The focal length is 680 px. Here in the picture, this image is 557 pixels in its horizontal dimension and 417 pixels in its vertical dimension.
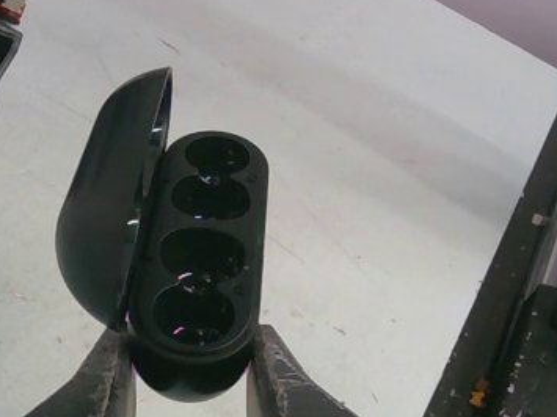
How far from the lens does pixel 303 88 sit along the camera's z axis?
51.2cm

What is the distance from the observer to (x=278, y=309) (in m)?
0.354

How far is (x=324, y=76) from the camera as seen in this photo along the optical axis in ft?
1.763

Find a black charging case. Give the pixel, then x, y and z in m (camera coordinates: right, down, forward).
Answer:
[184,256], at (-0.019, 0.010, 0.134)

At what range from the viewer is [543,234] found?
0.509 meters

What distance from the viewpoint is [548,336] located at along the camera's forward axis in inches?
16.08

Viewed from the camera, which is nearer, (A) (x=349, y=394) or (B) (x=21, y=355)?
(B) (x=21, y=355)

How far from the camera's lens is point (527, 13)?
0.733 m

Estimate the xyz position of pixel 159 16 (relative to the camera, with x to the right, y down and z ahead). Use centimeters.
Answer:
(-9.2, -14.5, 51.6)

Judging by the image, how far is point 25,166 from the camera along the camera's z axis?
36.0 cm

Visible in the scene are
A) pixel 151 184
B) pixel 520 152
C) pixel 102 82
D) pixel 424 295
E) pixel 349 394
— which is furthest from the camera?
pixel 520 152

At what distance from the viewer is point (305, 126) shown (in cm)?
48.0

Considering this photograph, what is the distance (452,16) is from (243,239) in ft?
2.062

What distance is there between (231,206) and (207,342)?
0.033 meters

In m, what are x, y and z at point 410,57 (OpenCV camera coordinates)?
(0.112, -0.130, 0.610)

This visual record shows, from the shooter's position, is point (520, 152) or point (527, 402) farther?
point (520, 152)

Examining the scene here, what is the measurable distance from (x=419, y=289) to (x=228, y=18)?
0.905 ft

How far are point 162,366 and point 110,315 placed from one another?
0.043ft
